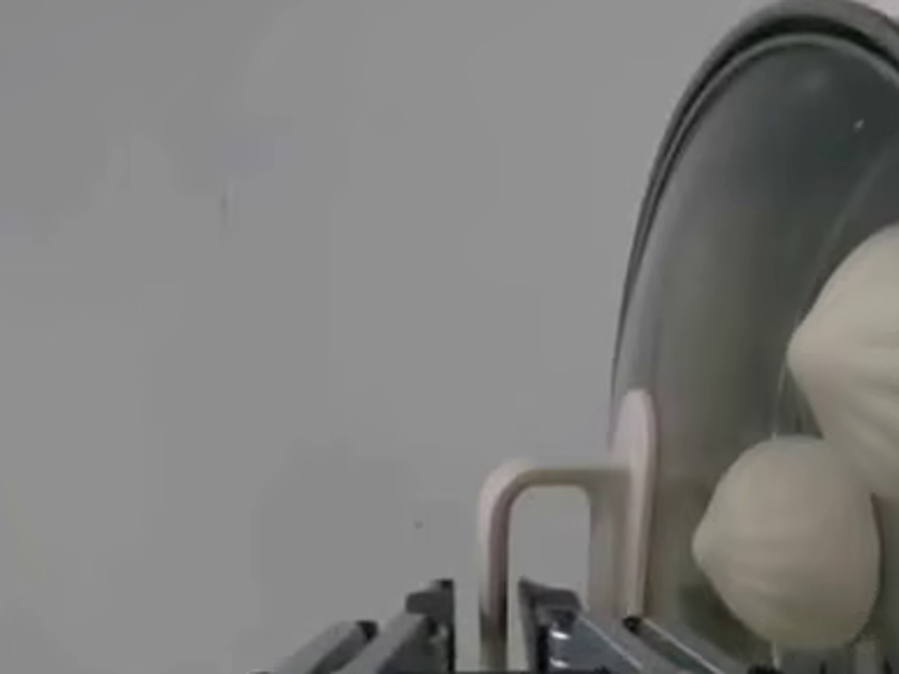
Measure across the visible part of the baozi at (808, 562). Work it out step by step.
True size ≈ 6.7 cm
Edges: (733, 468), (860, 628)
Size in the image = √((860 - 733)² + (628 - 468)²) = 204 px
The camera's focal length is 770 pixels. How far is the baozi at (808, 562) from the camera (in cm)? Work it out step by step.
Distance = focal length × true size / size in the image = 770 × 6.7 / 204 = 25.3 cm
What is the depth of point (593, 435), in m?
0.54
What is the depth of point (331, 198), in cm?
51.2
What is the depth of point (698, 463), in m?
0.31
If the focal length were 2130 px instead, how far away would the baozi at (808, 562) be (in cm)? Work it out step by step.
Distance = focal length × true size / size in the image = 2130 × 6.7 / 204 = 70.0 cm
